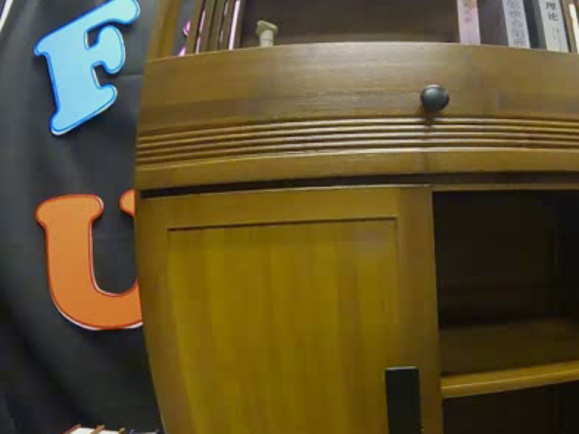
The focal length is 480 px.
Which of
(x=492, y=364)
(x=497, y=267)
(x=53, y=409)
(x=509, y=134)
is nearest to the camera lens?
(x=509, y=134)

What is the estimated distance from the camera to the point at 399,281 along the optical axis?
392 mm

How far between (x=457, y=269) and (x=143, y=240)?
0.527 metres

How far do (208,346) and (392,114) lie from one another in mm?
285

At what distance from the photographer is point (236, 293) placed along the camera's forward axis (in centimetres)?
40.9

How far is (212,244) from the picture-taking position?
1.350ft

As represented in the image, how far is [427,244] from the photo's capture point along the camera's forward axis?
39.0cm

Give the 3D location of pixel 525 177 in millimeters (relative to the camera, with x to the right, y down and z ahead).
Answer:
(210, -46, 387)

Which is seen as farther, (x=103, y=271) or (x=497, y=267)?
(x=103, y=271)

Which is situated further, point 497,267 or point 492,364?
point 497,267

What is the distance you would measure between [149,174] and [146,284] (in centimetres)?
11.0

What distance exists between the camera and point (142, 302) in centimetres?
41.7

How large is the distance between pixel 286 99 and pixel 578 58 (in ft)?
0.951

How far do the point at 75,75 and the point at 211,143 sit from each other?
70.7cm

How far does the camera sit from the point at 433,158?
391 mm

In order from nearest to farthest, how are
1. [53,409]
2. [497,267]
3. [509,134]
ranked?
[509,134], [497,267], [53,409]

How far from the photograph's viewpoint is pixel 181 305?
1.356 feet

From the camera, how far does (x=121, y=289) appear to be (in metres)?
0.888

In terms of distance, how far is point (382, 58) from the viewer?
407 millimetres

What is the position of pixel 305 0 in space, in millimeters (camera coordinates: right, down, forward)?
(-1, -452, 795)

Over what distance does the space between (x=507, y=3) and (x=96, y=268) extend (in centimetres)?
89.4

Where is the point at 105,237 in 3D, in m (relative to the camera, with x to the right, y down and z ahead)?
(-0.373, 0.034, 0.895)
